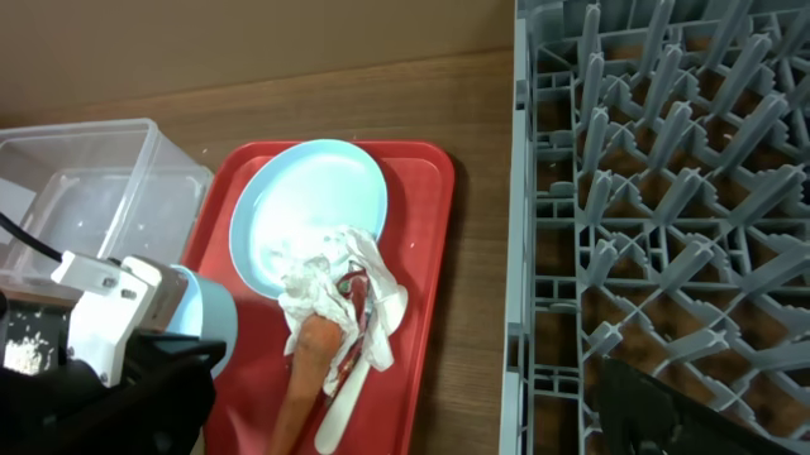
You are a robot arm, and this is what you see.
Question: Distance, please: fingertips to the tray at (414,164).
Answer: It measures 35.6 cm.

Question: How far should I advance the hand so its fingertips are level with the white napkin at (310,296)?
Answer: Roughly 23.1 cm ahead of the tips.

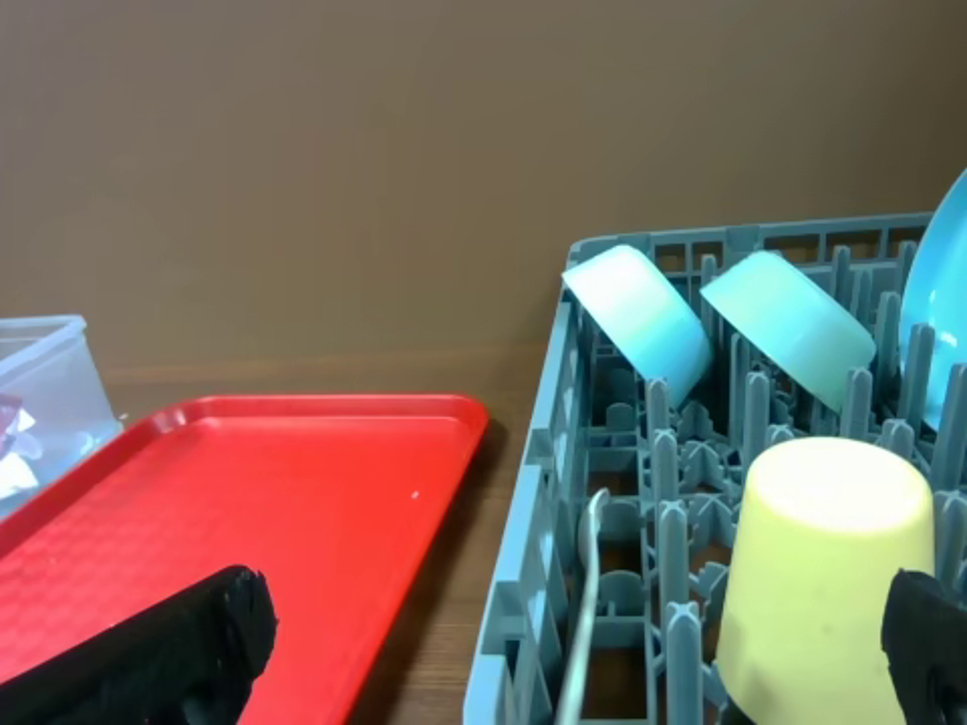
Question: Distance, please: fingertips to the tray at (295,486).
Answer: It measures 41.1 cm.

